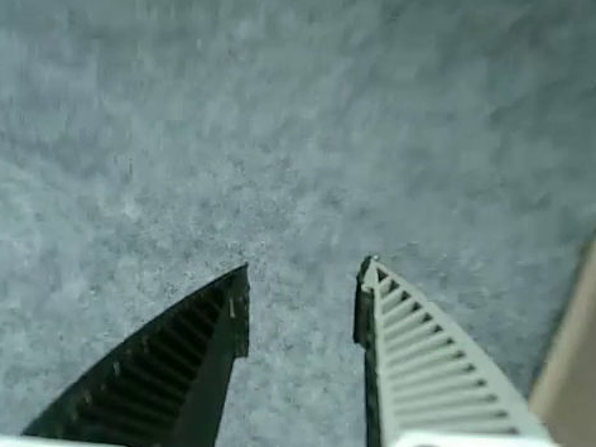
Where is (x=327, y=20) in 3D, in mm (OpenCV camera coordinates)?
(10, -71, 199)

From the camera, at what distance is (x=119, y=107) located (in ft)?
0.615

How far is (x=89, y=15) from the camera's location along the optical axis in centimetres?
18.5

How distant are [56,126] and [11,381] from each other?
8.5 centimetres

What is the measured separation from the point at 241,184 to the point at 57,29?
0.264ft

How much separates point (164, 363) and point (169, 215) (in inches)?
3.94

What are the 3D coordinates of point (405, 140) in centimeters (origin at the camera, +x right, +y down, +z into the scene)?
(3.8, -2.9, 20.4)

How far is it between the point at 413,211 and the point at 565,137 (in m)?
0.065

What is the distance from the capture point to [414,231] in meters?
0.206

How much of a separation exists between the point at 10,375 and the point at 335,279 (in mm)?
113

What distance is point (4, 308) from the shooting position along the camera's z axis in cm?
18.3

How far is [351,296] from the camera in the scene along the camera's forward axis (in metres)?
0.203

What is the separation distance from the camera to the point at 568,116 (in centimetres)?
21.8

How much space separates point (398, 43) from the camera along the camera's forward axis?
20.3 cm

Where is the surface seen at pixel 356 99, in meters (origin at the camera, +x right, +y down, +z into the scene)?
(0.021, -0.044, 0.201)

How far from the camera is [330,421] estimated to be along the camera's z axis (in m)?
0.204

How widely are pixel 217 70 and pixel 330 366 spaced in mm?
111

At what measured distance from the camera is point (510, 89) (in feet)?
0.697
